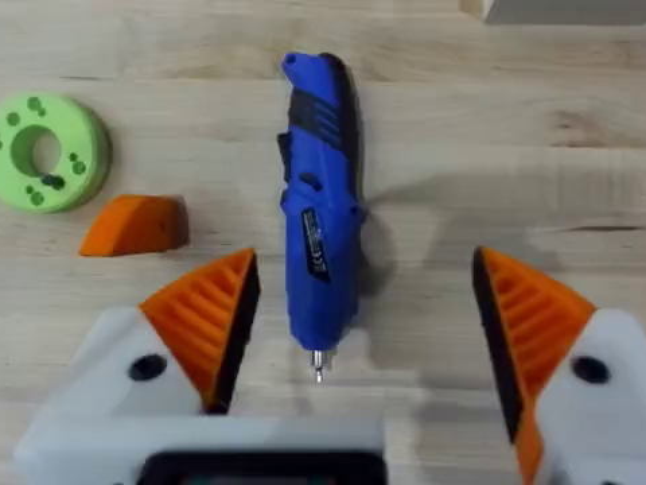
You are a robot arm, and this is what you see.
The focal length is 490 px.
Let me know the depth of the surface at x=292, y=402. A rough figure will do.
0.37 m

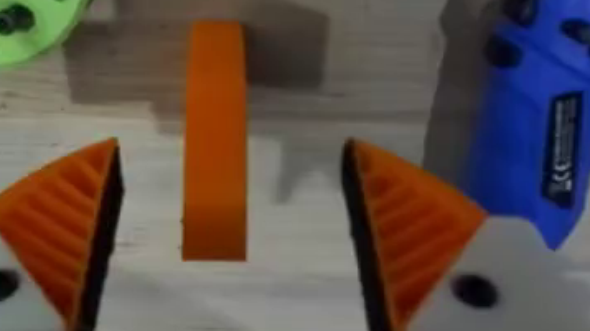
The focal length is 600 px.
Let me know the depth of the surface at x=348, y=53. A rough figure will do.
0.24 m

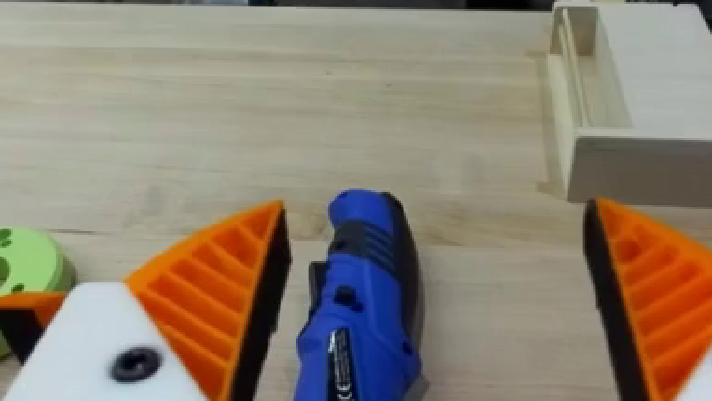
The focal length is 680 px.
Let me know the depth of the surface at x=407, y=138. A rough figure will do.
0.48 m

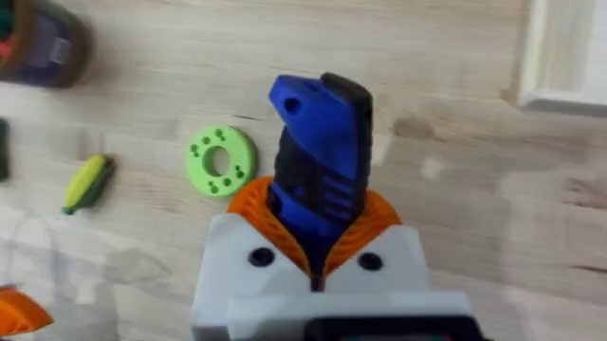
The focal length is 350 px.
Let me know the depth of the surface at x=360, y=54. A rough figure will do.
0.40 m

